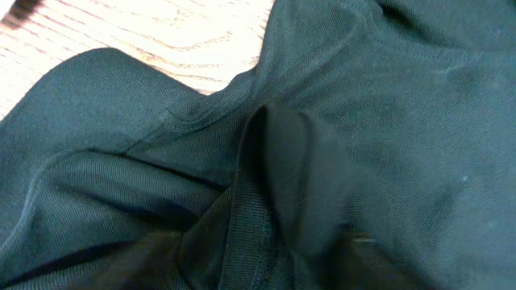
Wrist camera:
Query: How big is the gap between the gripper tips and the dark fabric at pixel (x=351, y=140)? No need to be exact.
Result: 9 cm
